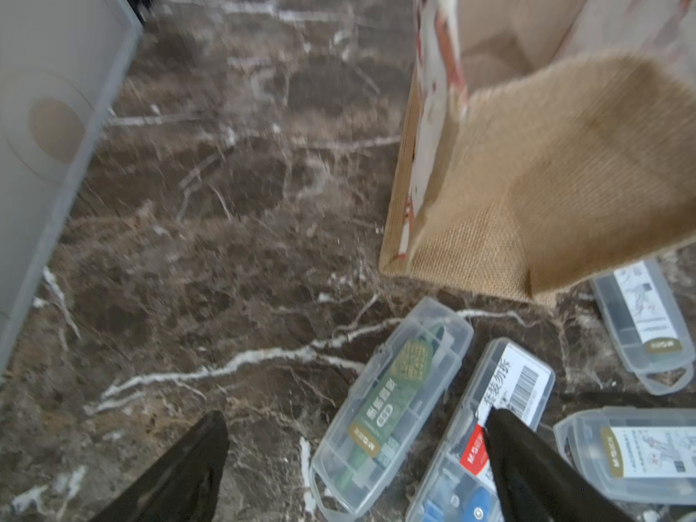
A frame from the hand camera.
In this picture, how far from the camera is the surface at x=225, y=215 (centimetres)?
=> 25 cm
please estimate depth for the worktop at x=212, y=227
Use centimetres.
=> 25 cm
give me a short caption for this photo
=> small clear cases and a woven bag on dark marble
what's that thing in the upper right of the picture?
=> it's an open tan bag made of a coarse woven fabric.
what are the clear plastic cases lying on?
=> a dark marble-look surface
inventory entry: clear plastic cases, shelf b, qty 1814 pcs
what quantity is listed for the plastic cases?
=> 1814 pcs
